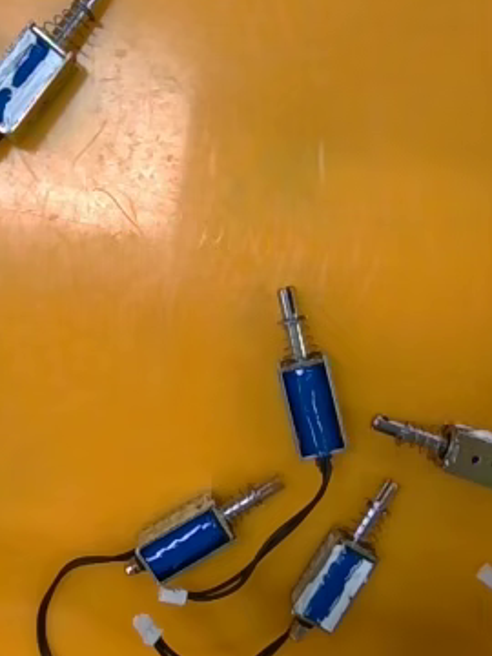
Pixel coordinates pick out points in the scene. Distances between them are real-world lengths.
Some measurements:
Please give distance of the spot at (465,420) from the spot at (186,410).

Around 8.8 centimeters.

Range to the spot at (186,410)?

Around 23.0 centimeters.

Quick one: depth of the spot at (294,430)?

Around 22.4 centimeters.

